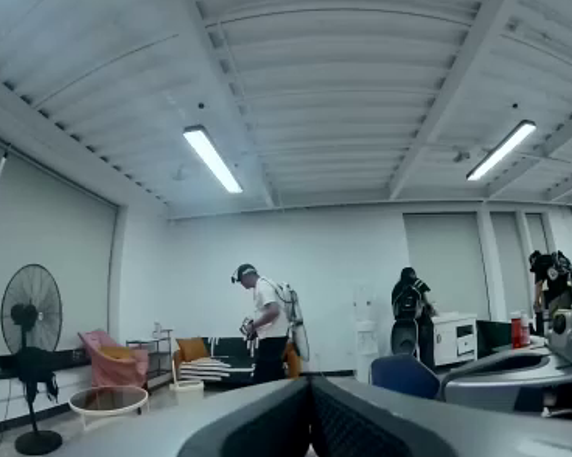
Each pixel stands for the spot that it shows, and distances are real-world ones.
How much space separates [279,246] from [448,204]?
3.206 meters

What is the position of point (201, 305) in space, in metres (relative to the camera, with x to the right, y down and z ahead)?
(-1.424, 1.239, 3.658)

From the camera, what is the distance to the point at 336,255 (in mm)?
3679

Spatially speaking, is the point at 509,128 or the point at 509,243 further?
the point at 509,243

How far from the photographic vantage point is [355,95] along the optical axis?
2.037 metres

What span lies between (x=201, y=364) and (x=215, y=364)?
0.618 ft

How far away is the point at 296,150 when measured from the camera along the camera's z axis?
2.839 m

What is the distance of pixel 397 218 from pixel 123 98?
13.179 feet

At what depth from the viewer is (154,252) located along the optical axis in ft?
12.122

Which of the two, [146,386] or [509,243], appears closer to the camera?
[146,386]

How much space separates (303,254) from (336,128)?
6.564 ft

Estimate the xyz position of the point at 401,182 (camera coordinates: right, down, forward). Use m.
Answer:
(1.647, -0.702, 3.143)

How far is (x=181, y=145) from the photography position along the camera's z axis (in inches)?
103.43

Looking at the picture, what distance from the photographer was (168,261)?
397.0 centimetres

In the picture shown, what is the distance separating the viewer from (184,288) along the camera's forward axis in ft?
12.402

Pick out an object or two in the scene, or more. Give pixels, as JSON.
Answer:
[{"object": "pedestal fan", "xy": [31, 313]}, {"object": "person", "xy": [268, 324]}]

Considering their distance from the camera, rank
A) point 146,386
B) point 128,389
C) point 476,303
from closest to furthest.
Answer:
point 128,389 < point 146,386 < point 476,303

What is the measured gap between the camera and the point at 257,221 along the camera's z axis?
4.035 metres
